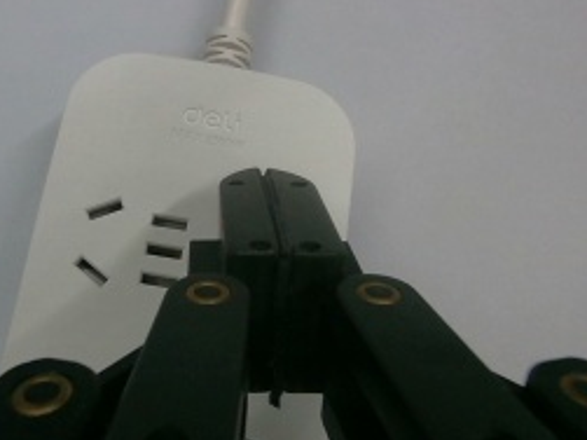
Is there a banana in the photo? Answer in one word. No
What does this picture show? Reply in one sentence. A dark robotic gripper with its jaws closed is held over a white power strip lying on a plain pale surface.
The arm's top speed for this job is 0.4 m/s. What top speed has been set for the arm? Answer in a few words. 0.4 m/s
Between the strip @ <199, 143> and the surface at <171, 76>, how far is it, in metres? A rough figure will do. 0.02 m
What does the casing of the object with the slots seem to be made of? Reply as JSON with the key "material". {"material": "plastic"}
